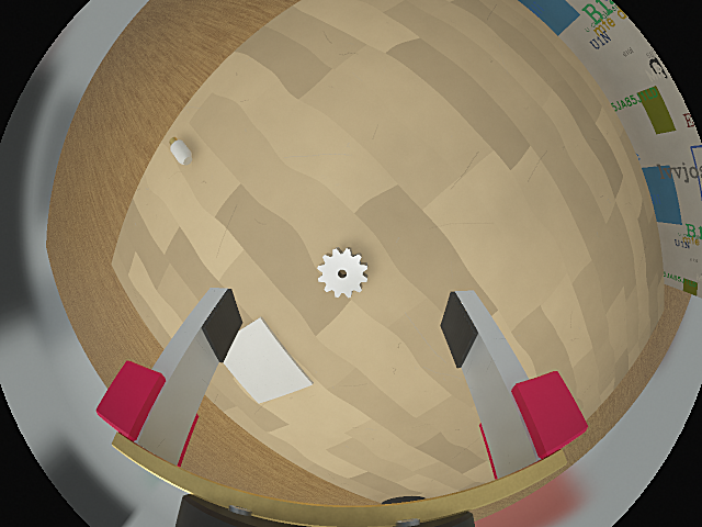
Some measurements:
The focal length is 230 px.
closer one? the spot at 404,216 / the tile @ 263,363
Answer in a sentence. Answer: The spot at 404,216 is closer to the camera.
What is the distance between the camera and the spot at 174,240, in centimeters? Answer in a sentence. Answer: It's about 20.2 cm away.
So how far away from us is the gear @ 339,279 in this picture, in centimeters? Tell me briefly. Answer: About 17.8 cm.
